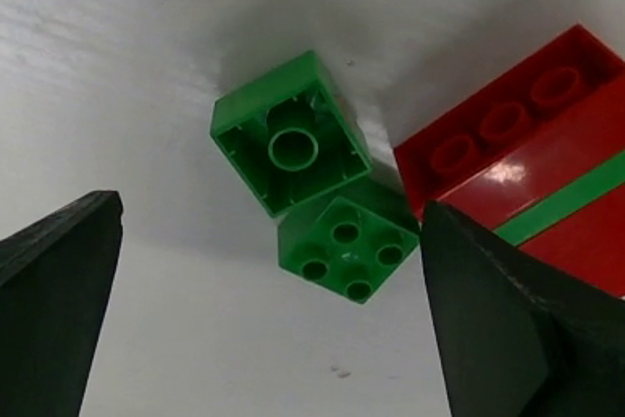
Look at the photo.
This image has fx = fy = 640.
(1) If something struck the red lego at pixel (574,105) on its right as seen in the photo, would the red lego at pixel (574,105) move toward the edge or the middle of the frame?
Solution: the middle
(2) Knock the small green brick at pixel (283,130) into the red lego at pixel (574,105): which way does the red lego at pixel (574,105) go on camera, left or right?
Solution: right
